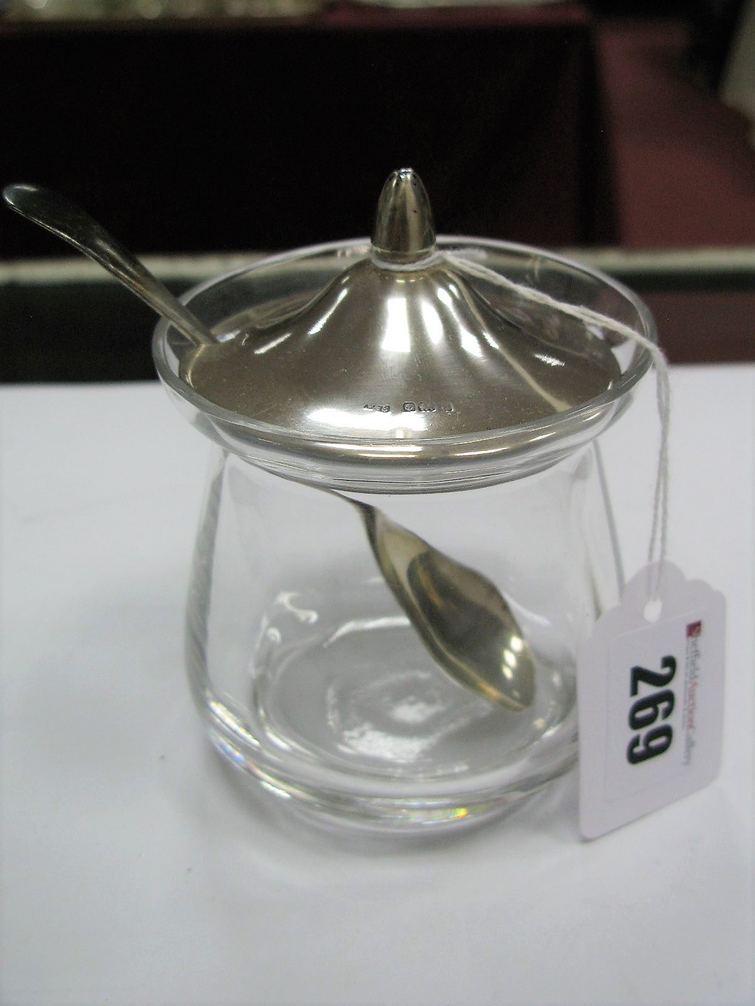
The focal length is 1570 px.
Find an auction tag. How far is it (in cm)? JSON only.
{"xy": [649, 701], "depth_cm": 25.9}
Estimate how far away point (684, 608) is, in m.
0.261
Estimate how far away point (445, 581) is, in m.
0.288
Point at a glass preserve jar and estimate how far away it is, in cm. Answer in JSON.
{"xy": [400, 516], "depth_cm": 29.2}
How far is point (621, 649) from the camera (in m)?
0.254
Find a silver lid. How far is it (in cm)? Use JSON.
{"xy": [397, 354], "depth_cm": 25.2}
